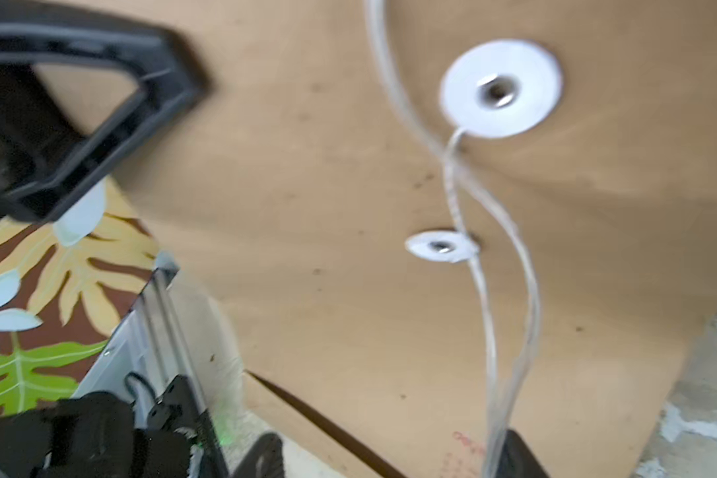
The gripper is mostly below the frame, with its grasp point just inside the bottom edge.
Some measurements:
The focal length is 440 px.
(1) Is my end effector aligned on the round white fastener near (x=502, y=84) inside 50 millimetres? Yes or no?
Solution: No.
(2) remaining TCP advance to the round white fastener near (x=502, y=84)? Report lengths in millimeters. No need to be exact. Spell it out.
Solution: Twenty-eight millimetres.
